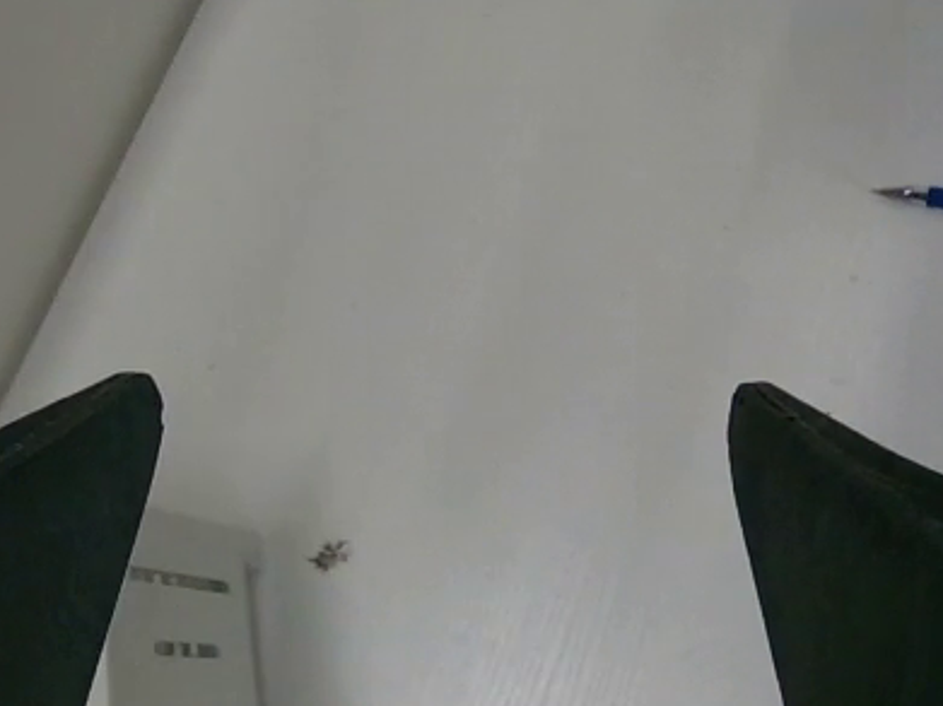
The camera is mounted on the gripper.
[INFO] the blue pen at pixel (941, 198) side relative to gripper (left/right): right
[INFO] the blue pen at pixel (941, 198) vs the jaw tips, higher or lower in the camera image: higher
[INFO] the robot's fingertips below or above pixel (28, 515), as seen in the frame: above
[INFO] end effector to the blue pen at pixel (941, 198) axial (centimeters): 24
